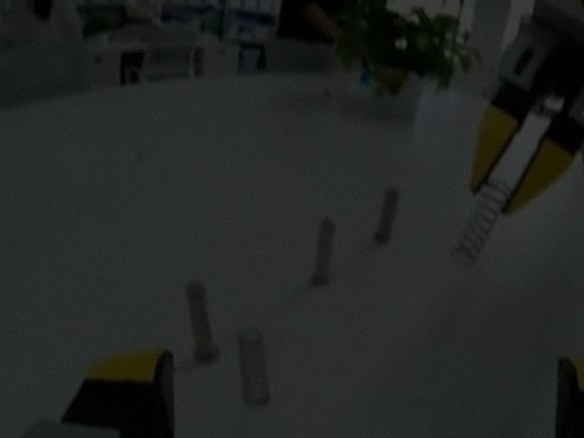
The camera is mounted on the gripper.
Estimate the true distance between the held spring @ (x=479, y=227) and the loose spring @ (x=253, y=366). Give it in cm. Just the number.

15.9

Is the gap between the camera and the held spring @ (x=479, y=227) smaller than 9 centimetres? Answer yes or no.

No

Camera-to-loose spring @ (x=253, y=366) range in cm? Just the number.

21.3

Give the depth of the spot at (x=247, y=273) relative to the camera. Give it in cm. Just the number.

29.9

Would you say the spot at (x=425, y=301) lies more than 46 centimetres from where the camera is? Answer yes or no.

No

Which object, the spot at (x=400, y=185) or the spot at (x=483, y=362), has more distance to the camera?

spot at (x=400, y=185)

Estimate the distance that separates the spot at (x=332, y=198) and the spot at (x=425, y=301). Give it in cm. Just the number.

19.2

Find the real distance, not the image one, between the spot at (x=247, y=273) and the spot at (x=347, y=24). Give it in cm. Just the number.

79.6

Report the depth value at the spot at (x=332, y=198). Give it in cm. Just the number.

43.3

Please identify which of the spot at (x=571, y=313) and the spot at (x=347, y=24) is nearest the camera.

spot at (x=571, y=313)

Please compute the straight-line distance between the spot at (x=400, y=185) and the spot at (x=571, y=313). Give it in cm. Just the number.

29.5

